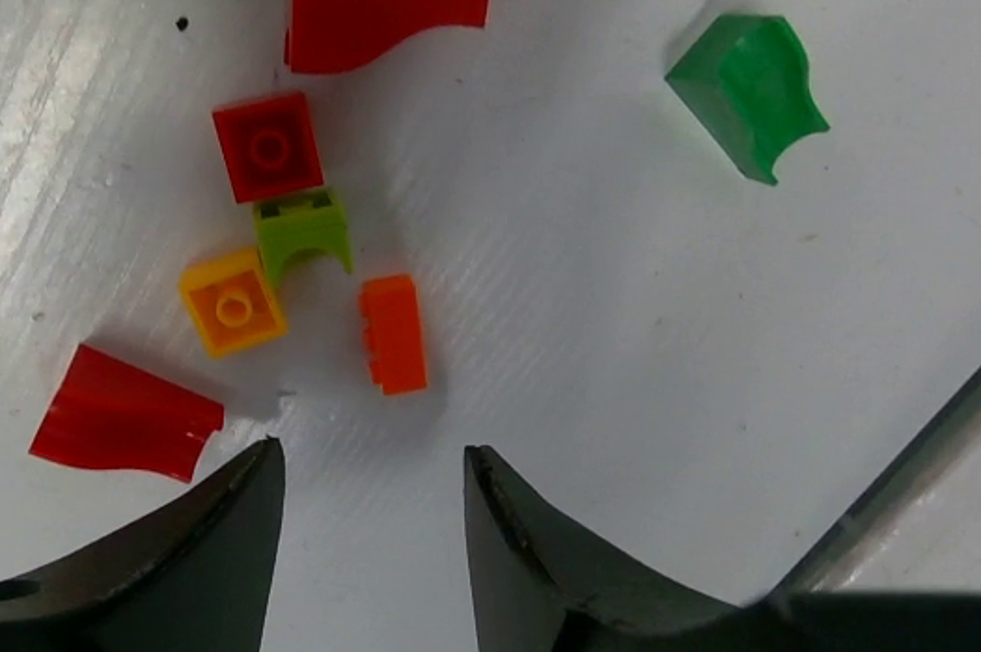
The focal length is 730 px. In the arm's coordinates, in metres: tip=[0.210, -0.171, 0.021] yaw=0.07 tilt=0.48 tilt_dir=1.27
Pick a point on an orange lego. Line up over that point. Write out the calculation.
Orange lego: pixel (226, 291)
Going straight down, the gripper lands at: (360, 415)
Error right in the picture ≈ -0.026 m
Error up in the picture ≈ 0.035 m
Picture right, in the arm's axes = (cos(yaw), sin(yaw)) = (cos(0.07), sin(0.07)) = (0.998, 0.070)
Picture up, in the arm's axes = (-sin(yaw), cos(yaw)) = (-0.070, 0.998)
Move = error right · picture right + error up · picture up = -0.026 · (0.998, 0.070) + 0.035 · (-0.070, 0.998) = (-0.028, 0.033) m
Target = tip + move = (0.210, -0.171) + (-0.028, 0.033) = (0.182, -0.138) m
Length of the move = √((-0.028)² + 0.033²) = 0.043 m
Lined up to begin with (within 0.02 m)? 0.043 ≥ 0.02, so no
